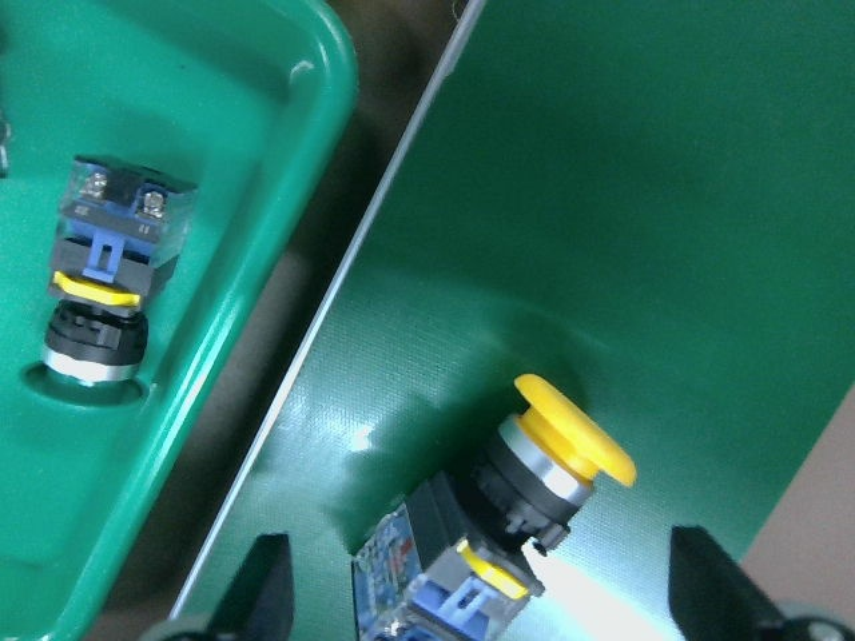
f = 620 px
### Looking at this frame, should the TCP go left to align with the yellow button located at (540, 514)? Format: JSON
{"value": false}

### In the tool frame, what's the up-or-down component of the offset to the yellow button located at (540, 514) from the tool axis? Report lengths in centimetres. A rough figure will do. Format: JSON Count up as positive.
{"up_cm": 1}

